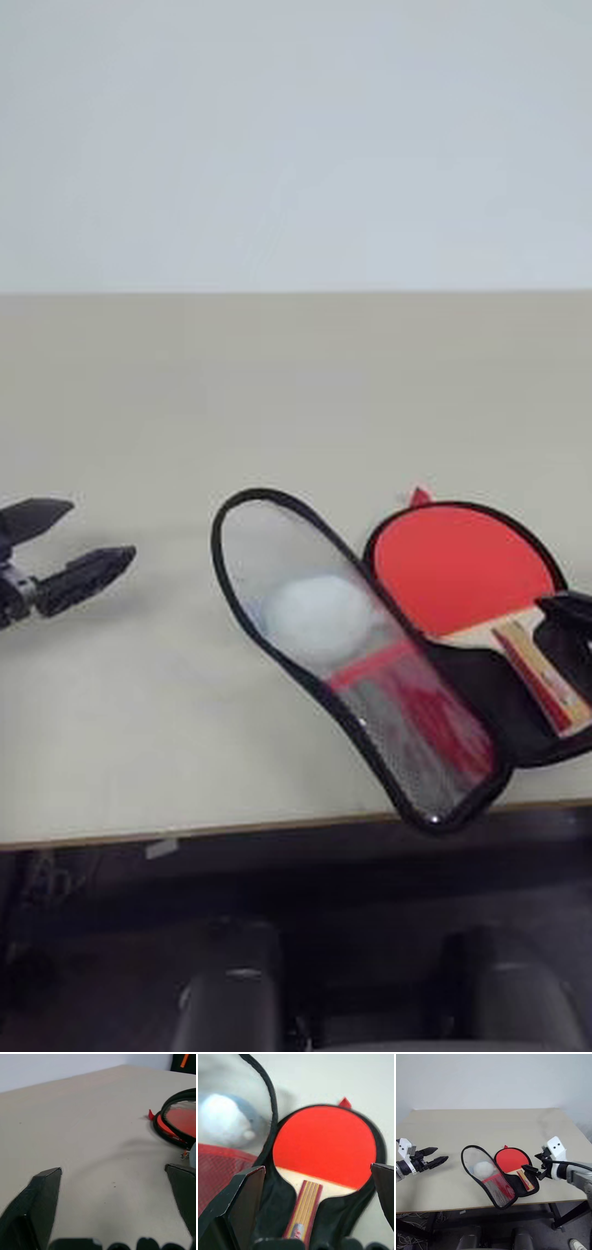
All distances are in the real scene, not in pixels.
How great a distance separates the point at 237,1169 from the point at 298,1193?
8.5 centimetres

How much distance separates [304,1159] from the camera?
0.23 metres

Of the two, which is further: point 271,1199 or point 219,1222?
point 271,1199

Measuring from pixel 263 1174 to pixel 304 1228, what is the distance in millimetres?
110

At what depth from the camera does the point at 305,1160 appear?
22.9 cm

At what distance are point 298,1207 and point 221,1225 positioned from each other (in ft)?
0.47

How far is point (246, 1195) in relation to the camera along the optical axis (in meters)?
0.07

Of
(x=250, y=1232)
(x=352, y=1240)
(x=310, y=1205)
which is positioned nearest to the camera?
(x=352, y=1240)

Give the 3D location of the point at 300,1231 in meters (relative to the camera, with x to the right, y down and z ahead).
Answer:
(0.005, 0.088, 0.177)

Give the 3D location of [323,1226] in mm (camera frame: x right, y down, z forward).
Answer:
(31, 85, 183)

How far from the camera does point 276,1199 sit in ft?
0.67

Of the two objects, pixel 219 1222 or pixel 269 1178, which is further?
pixel 269 1178

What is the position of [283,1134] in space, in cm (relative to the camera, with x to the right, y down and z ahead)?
(-2.0, -2.7, 24.9)

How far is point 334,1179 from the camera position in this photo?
0.21 meters

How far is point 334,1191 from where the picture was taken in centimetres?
20.3

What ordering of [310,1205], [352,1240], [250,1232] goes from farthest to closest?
[310,1205] → [250,1232] → [352,1240]

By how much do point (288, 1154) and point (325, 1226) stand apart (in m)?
0.11

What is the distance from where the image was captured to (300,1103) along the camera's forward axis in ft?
0.99

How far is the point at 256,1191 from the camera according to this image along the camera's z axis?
86 mm

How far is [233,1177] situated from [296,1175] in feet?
0.48

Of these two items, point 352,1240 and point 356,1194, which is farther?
point 356,1194

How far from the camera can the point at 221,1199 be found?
63 mm

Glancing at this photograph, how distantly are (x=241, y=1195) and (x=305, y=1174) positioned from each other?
0.15m
